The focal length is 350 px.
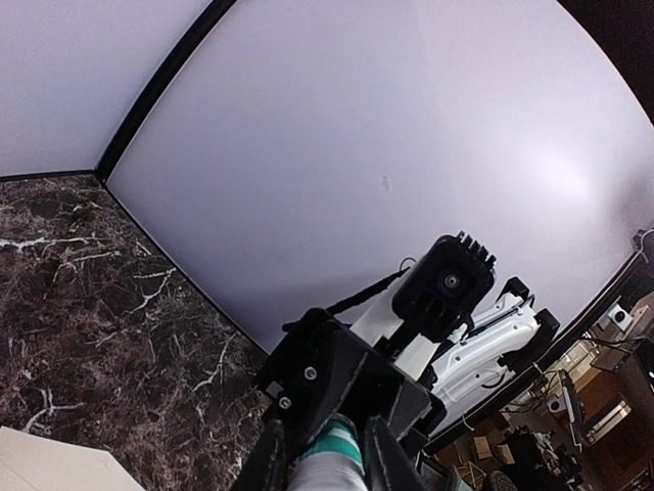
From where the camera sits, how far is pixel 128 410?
359 mm

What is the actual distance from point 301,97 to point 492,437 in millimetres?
3631

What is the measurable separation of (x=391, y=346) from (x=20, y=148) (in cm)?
67.3

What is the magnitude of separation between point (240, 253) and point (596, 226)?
74.4 centimetres

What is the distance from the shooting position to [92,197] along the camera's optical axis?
1.965 ft

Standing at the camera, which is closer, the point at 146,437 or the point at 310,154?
the point at 146,437

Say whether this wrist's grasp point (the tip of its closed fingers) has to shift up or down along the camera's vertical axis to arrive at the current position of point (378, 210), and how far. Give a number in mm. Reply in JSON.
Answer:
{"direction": "up", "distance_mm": 122}

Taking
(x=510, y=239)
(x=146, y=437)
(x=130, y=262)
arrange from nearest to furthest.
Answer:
(x=146, y=437) → (x=130, y=262) → (x=510, y=239)

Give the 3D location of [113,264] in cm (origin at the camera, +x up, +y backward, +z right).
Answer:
(-3.0, -52.8, -34.8)

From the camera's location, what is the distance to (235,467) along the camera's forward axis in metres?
0.405

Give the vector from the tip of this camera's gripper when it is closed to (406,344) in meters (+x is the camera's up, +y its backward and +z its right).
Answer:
(0.000, -0.092, 0.046)

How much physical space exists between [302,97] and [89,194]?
46.8 cm

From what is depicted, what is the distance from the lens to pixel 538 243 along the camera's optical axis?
59.4 centimetres

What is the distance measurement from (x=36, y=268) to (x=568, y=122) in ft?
3.087

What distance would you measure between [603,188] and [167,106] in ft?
3.079

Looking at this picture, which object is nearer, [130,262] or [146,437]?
[146,437]

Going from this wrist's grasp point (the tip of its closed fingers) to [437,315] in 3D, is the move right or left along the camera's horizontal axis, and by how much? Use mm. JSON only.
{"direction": "right", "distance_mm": 60}

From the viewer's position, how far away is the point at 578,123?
0.526m

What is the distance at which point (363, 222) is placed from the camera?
2.135 ft

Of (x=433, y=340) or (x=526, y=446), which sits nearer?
(x=433, y=340)

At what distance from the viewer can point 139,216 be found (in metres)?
0.739

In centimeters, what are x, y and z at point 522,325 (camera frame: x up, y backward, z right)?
(-9.5, -36.6, 24.5)

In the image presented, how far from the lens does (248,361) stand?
61.1 centimetres

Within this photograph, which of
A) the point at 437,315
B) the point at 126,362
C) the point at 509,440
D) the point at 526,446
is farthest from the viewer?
the point at 509,440

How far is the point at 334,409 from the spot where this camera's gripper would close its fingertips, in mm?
44

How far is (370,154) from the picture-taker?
62.4 centimetres

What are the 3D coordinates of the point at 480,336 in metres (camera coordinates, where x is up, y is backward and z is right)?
(-0.100, -0.357, 0.182)
